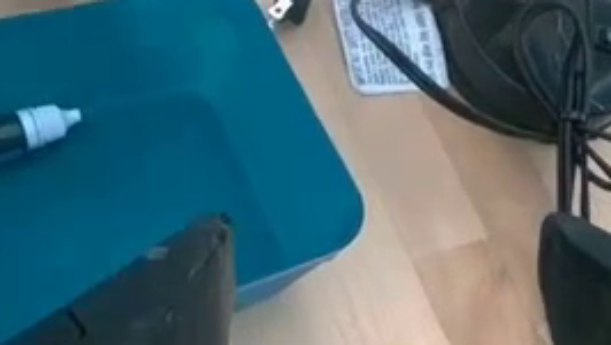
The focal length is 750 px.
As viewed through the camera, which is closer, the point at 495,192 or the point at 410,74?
the point at 410,74

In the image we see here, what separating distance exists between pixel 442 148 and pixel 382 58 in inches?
2.30

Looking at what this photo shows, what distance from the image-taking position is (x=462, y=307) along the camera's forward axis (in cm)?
34.9

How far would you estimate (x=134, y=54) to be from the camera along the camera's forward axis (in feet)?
1.06

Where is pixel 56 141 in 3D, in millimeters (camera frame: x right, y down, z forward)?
(-108, -14, 327)

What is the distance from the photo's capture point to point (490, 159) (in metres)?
0.39

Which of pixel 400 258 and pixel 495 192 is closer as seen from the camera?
pixel 400 258

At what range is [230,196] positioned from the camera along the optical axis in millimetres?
339

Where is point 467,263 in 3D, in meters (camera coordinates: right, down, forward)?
(0.078, 0.043, 0.360)

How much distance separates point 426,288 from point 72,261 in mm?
157

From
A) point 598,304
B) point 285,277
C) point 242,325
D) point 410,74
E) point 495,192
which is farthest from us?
point 495,192

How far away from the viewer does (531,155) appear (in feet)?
1.32

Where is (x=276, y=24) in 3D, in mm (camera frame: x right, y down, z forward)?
(-15, -79, 394)

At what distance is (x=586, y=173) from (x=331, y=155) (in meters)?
0.15

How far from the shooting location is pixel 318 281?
1.095 feet

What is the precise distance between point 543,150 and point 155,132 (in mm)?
210

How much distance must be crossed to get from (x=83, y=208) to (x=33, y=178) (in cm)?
2.5

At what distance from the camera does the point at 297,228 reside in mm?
320

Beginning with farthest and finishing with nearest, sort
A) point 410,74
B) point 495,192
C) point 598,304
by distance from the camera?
point 495,192
point 410,74
point 598,304

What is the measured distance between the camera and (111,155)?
332mm

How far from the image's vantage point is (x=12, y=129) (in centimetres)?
30.7

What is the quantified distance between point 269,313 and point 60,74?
13.3 cm

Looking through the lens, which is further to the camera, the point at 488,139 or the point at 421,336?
the point at 488,139
